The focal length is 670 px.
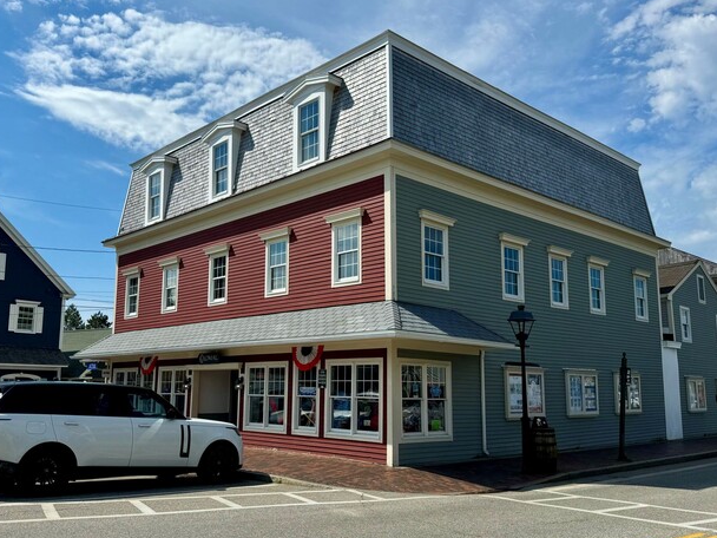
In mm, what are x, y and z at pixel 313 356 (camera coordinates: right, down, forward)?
(-1133, 2186, 16582)

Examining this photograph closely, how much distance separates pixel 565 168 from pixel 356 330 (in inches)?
450

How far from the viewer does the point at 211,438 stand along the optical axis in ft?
41.7

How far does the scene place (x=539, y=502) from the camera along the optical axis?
11560 mm

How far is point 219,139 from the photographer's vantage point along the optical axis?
71.3 ft

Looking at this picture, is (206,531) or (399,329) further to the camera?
(399,329)

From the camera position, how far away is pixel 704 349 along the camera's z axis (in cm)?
2930

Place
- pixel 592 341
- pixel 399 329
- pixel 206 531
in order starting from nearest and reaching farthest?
pixel 206 531 → pixel 399 329 → pixel 592 341

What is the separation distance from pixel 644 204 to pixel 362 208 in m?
14.9

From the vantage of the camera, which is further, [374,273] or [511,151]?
[511,151]

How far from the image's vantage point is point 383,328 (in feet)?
46.7

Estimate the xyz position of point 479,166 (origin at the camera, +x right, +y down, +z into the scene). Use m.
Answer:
(3.30, -2.79, 18.58)

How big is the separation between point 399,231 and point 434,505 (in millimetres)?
6994

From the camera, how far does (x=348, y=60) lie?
1808cm

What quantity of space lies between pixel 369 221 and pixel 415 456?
5.68m

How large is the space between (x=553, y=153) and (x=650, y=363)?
29.3 ft

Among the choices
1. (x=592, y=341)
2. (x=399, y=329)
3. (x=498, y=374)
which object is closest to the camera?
(x=399, y=329)

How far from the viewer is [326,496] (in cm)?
1173

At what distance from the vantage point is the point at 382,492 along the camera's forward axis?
12.3 m

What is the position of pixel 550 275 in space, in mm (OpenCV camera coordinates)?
(5913, 206, 20918)

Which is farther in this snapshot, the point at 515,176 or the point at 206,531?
the point at 515,176

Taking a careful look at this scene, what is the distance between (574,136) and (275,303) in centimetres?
1248

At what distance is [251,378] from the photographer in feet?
62.8
